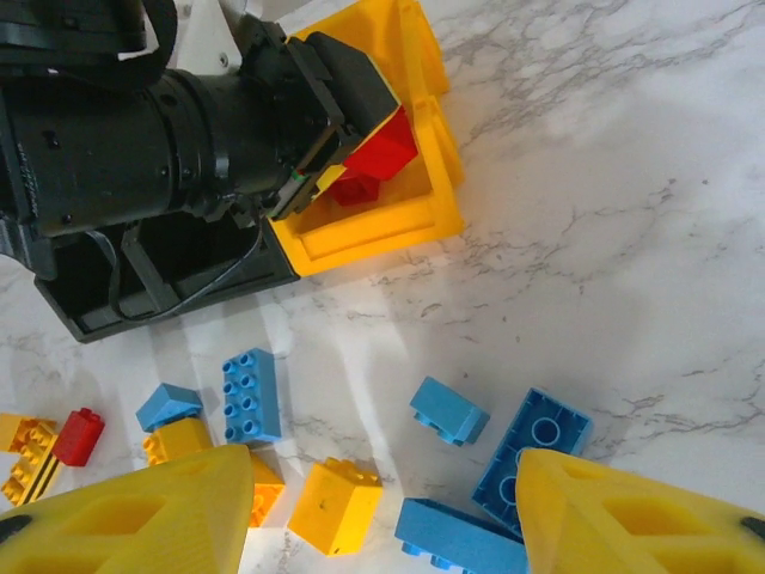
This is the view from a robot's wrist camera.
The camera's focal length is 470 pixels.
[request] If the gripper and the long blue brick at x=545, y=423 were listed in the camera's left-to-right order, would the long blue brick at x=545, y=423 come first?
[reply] No
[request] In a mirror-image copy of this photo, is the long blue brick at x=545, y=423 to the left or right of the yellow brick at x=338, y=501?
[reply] Left
